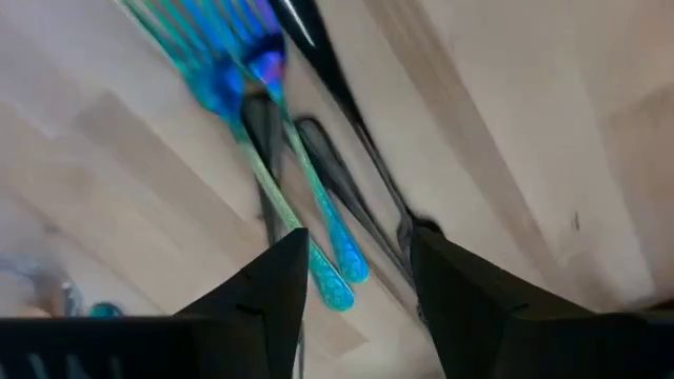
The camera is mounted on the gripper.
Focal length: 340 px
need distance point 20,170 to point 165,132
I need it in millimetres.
About 84 millimetres
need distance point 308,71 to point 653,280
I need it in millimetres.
About 253 millimetres
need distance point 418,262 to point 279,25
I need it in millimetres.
About 112 millimetres
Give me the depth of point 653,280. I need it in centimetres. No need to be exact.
About 22 centimetres
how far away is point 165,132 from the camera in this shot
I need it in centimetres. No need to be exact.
About 17 centimetres
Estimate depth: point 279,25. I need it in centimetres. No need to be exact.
About 15 centimetres
